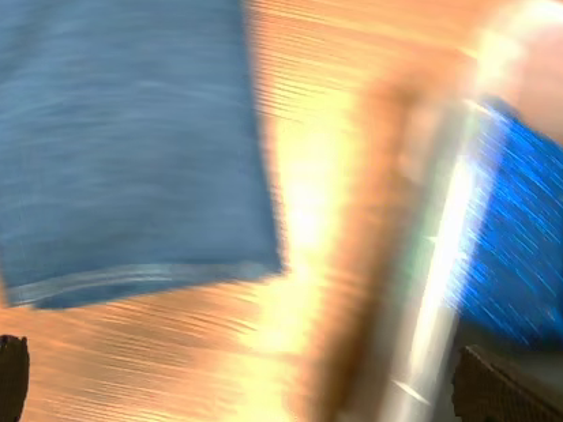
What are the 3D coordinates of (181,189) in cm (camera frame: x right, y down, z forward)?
(-7.3, -1.5, 31.7)

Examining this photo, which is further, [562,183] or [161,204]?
[562,183]

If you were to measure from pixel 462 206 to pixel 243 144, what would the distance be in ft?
0.503

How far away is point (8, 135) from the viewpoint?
296 millimetres

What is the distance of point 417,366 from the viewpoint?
0.856ft

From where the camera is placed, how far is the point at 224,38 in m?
0.323

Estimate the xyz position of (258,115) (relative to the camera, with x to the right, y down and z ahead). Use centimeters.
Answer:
(-1.8, -7.3, 33.5)

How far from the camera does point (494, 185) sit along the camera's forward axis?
1.142 ft

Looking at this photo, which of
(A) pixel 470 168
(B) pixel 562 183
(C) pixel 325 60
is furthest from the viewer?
(C) pixel 325 60

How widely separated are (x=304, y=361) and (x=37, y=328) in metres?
0.221

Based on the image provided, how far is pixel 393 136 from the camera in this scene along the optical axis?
1.296ft

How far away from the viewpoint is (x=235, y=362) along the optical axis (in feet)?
1.196

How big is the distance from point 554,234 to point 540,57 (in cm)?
13.2

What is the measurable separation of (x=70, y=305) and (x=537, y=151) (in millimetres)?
379

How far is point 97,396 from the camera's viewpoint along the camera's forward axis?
347mm

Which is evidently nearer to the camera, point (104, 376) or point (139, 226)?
point (139, 226)

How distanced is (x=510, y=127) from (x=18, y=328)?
417 mm

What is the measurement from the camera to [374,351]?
38.3cm

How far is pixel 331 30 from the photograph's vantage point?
393mm

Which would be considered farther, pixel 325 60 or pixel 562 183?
pixel 325 60

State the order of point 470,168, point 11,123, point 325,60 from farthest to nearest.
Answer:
point 325,60 > point 11,123 > point 470,168

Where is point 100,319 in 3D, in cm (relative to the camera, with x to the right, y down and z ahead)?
(-14.9, 8.9, 35.0)

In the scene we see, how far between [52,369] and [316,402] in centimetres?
21.8
